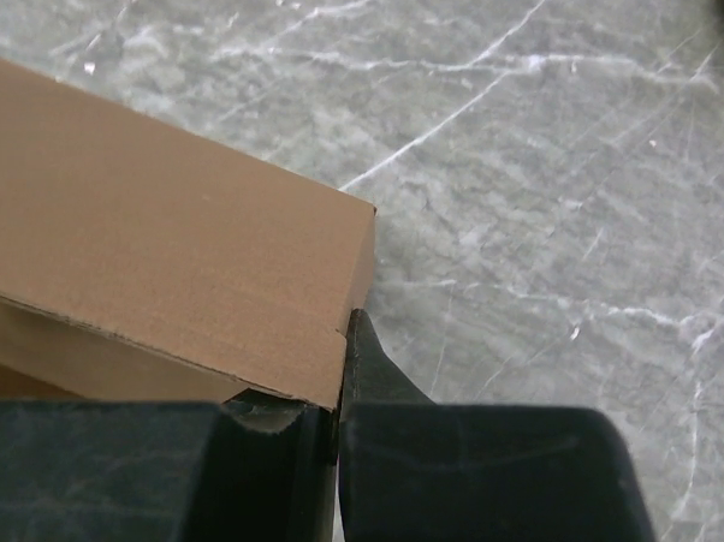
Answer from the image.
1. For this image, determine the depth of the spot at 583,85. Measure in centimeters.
It's roughly 32.8 centimeters from the lens.
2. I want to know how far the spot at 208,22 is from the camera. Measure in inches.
Somewhere near 11.3 inches.
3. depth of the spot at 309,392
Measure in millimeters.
85 millimeters or so.
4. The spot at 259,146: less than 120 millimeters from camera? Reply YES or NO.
NO
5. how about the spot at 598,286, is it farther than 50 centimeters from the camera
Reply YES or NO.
NO
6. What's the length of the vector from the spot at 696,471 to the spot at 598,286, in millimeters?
It's about 127 millimeters.
